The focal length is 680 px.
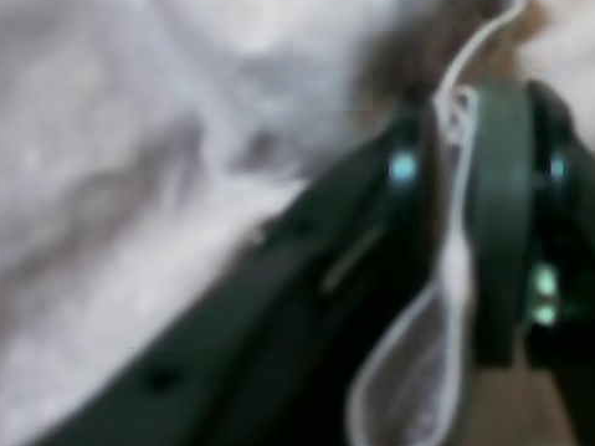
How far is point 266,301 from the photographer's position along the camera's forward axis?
7.7 cm

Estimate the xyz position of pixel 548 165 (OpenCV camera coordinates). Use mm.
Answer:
(36, -8, 93)

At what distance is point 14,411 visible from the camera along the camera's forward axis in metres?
0.144

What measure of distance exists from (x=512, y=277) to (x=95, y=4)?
10.1 centimetres

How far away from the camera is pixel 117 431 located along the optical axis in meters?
0.064

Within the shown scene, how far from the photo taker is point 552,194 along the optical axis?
90 mm

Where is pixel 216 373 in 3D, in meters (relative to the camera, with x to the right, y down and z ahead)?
(-0.007, 0.014, 0.068)

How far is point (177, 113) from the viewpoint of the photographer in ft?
0.461

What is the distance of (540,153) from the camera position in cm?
9.5

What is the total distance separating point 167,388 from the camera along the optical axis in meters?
0.068

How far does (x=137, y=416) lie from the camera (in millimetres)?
65

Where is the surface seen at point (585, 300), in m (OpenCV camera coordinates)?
(0.037, 0.010, 0.083)

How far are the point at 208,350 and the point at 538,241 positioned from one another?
4.9cm

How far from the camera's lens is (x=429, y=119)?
0.104 meters
